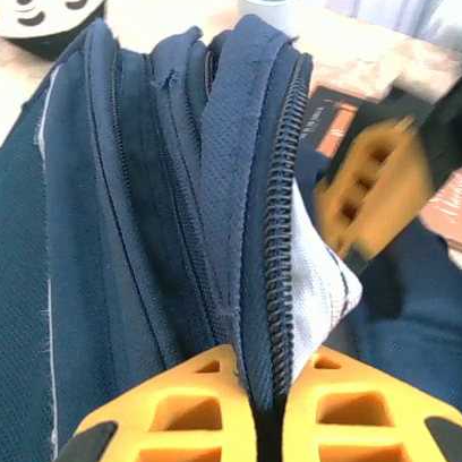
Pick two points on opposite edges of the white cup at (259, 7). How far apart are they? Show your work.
Actual size ~ 6.9 cm
Edge pixels: (238, 7), (294, 7)
Size in the image = 294 - 238 = 56 px
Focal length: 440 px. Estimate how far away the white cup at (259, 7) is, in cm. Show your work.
Depth = focal length * actual size / size in the image = 440 * 6.9 / 56 = 54.2 cm
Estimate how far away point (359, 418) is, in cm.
7.2
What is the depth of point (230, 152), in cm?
7.9
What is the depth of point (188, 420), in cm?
7.3
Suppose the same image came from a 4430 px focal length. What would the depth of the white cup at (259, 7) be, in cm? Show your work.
Depth = focal length * actual size / size in the image = 4430 * 6.9 / 56 = 545.8 cm
